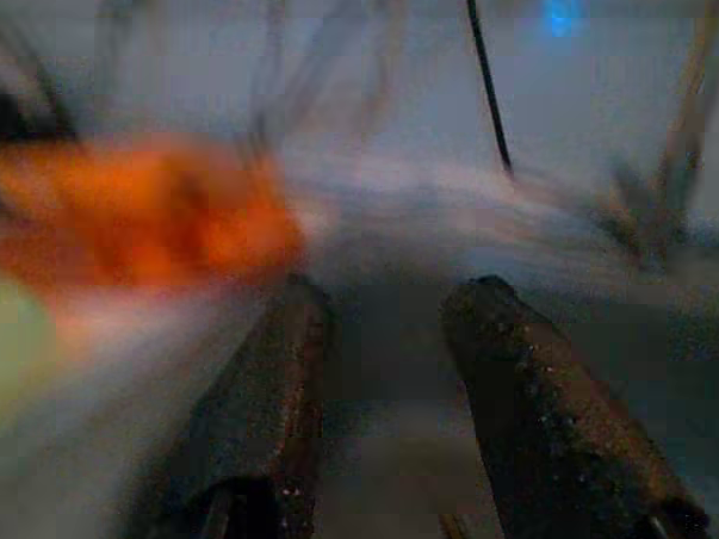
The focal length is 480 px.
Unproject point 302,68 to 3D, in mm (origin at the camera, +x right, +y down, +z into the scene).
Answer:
(-53, -186, 438)

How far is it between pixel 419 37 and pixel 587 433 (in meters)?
0.391

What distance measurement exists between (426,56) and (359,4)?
0.237ft

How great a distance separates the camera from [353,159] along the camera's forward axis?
1.518ft

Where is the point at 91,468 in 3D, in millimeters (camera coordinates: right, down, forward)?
(-97, 72, 173)

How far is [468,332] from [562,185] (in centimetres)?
34.8

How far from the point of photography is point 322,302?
0.093m

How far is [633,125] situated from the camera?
36.2cm

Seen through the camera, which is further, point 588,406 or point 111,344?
point 111,344

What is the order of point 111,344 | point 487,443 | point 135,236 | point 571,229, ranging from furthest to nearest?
point 571,229
point 135,236
point 111,344
point 487,443

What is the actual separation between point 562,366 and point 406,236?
0.357m

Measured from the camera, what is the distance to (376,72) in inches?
16.35

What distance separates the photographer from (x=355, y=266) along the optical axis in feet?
1.216

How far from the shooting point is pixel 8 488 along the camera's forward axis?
161 millimetres

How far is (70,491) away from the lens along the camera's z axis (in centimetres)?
16.4

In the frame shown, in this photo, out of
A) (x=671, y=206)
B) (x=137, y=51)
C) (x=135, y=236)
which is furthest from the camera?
(x=137, y=51)

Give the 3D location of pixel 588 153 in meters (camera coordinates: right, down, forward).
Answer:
(0.184, -0.094, 0.380)

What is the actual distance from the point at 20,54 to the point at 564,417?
0.746 meters

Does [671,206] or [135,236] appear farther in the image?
[671,206]

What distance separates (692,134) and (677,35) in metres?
0.071

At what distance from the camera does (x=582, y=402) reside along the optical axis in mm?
65

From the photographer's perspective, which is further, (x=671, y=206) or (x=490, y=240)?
(x=490, y=240)

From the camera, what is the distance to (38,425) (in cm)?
18.9
